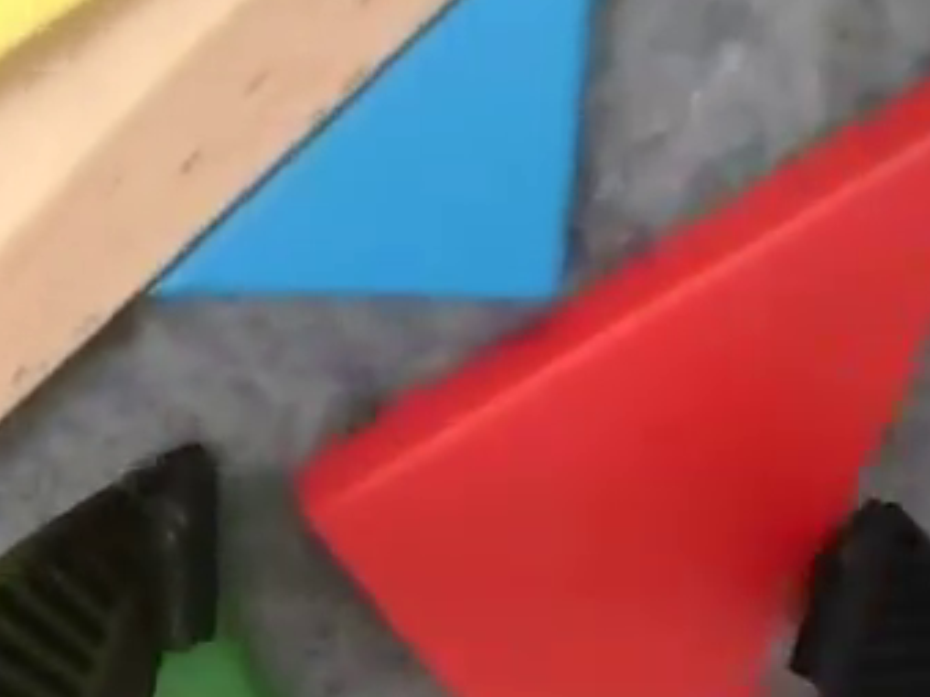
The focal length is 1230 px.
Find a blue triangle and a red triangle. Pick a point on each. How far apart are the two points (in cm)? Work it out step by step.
Blue triangle: at (432, 193), depth ≈ 9.7 cm
Red triangle: at (591, 517), depth ≈ 10.8 cm
Difference in the image plane ≈ 3.1 cm
Depth difference = 10.8 - 9.7 = 1.1 cm
Straight-line distance = √(difference in the image plane² + depth difference²) = √(3.1² + 1.1²) = 3.3 cm
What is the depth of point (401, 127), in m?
0.10
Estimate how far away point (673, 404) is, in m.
0.10
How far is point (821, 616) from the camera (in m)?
0.11
